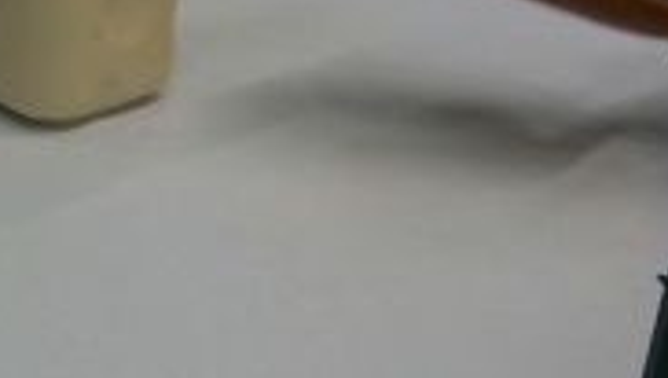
the surface at [86, 89] range from camera - 31.0cm.
depth offset the surface at [159, 93] relative to the surface at [332, 269] - 9.9cm.
the surface at [155, 343] z-depth - 21.2cm.
the surface at [108, 23] camera distance - 30.5cm.
